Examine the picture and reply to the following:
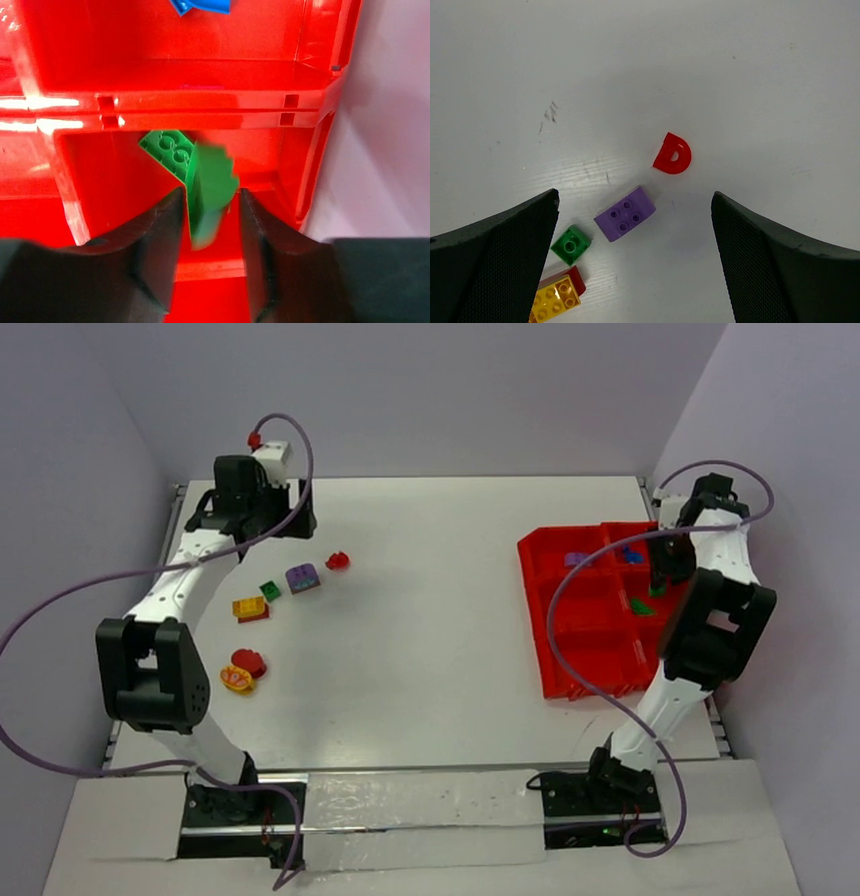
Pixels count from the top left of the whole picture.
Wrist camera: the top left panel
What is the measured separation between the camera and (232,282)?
0.992 ft

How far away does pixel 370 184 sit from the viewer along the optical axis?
0.590 feet

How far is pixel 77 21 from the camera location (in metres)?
0.149

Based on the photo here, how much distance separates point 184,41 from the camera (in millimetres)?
181

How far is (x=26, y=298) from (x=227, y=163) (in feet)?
0.403

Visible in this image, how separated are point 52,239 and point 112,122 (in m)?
0.132

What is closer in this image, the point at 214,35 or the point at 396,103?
the point at 396,103

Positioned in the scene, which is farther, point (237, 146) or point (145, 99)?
point (237, 146)

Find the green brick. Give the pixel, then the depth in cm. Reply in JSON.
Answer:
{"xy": [169, 150], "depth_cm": 20.9}

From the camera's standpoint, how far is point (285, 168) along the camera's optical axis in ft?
0.755

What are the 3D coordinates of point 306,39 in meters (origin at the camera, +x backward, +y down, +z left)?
(-0.180, -0.083, -0.059)

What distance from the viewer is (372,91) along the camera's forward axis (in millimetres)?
173

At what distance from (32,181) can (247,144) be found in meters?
0.192

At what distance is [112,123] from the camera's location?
0.415ft

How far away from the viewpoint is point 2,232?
203 mm

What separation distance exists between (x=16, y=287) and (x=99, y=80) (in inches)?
4.76

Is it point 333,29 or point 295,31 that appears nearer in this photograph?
point 333,29

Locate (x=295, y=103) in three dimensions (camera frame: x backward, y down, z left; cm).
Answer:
(-13.3, -2.8, -3.8)
